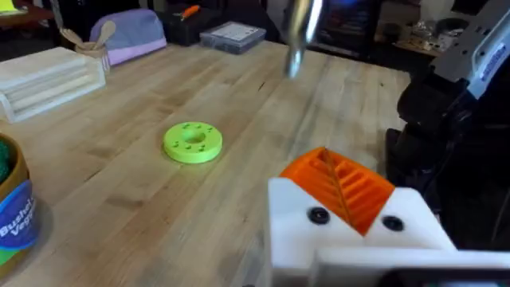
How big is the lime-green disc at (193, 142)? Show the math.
Physical size ≈ 8.6 cm
Edges: (163, 142), (221, 142)
Size in the image = 221 - 163 = 58 px
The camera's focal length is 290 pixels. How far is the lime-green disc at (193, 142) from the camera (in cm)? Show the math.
Depth = focal length × physical size / size in the image = 290 × 8.6 / 58 = 43.0 cm
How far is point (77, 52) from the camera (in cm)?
58.2
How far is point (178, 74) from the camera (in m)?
0.671
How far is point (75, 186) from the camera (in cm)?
36.8
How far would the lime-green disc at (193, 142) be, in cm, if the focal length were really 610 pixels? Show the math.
Depth = focal length × physical size / size in the image = 610 × 8.6 / 58 = 90.4 cm
